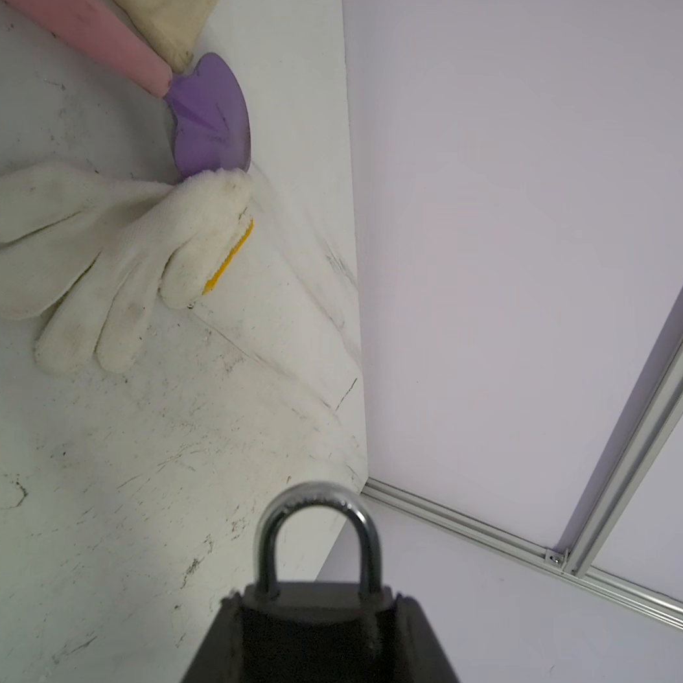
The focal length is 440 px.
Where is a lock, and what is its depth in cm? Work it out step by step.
Pixel: (317, 628)
Endpoints: (242, 617), (393, 619)
Size in the image = sqrt((393 - 242)**2 + (619 - 617)**2) = 151 px
Physical size ~ 3.1 cm
Depth = focal length * physical size / size in the image = 440 * 3.1 / 151 = 9.0 cm
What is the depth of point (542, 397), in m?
0.597
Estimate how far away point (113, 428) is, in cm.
29.7
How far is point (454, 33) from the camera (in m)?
0.406
